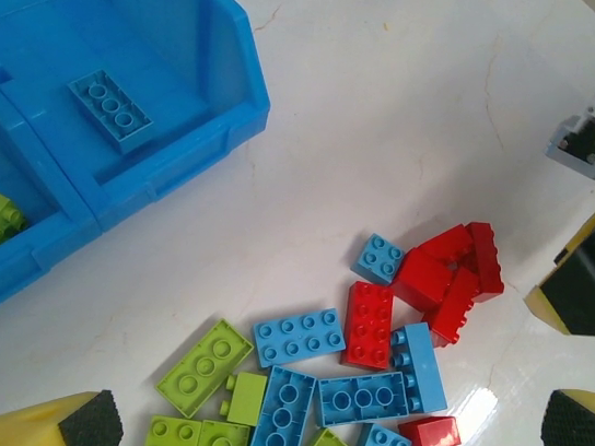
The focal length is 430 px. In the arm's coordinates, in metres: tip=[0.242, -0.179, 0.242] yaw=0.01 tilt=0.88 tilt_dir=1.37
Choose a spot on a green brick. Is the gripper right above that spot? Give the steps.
Green brick: pixel (190, 384)
Spot straight below the gripper: (250, 430)
Offset right in the image ≈ -0.041 m
Offset up in the image ≈ 0.029 m
Image right, in the arm's axes = (cos(yaw), sin(yaw)) = (cos(0.01), sin(0.01)) = (1.000, 0.010)
Image up, in the arm's axes = (-sin(yaw), cos(yaw)) = (-0.010, 1.000)
Move = offset right × image right + offset up × image up = -0.041 × (1.000, 0.010) + 0.029 × (-0.010, 1.000) = (-0.041, 0.029) m
Target = tip + move = (0.242, -0.179) + (-0.041, 0.029) = (0.201, -0.150) m
Distance to move = √((-0.041)² + 0.029²) = 0.050 m
Lined up (within 0.02 m)? 0.050 ≥ 0.02, so no
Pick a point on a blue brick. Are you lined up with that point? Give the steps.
Blue brick: pixel (275, 444)
Spot straight below the gripper: (250, 430)
Offset right in the image ≈ 0.017 m
Offset up in the image ≈ -0.009 m
Image right, in the arm's axes = (cos(yaw), sin(yaw)) = (cos(0.01), sin(0.01)) = (1.000, 0.010)
Image up, in the arm's axes = (-sin(yaw), cos(yaw)) = (-0.010, 1.000)
Move = offset right × image right + offset up × image up = 0.017 × (1.000, 0.010) + (-0.009) × (-0.010, 1.000) = (0.017, -0.009) m
Target = tip + move = (0.242, -0.179) + (0.017, -0.009) = (0.259, -0.188) m
Distance to move = √(0.017² + (-0.009)²) = 0.019 m
Lined up (within 0.02 m)? 0.019 < 0.02, so yes
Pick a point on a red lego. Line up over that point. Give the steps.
Red lego: pixel (370, 302)
Spot straight below the gripper: (250, 430)
Offset right in the image ≈ 0.087 m
Offset up in the image ≈ 0.091 m
Image right, in the arm's axes = (cos(yaw), sin(yaw)) = (cos(0.01), sin(0.01)) = (1.000, 0.010)
Image up, in the arm's axes = (-sin(yaw), cos(yaw)) = (-0.010, 1.000)
Move = offset right × image right + offset up × image up = 0.087 × (1.000, 0.010) + 0.091 × (-0.010, 1.000) = (0.086, 0.092) m
Target = tip + move = (0.242, -0.179) + (0.086, 0.092) = (0.328, -0.087) m
Distance to move = √(0.086² + 0.092²) = 0.126 m
Already lined up (within 0.02 m)? 0.126 ≥ 0.02, so no
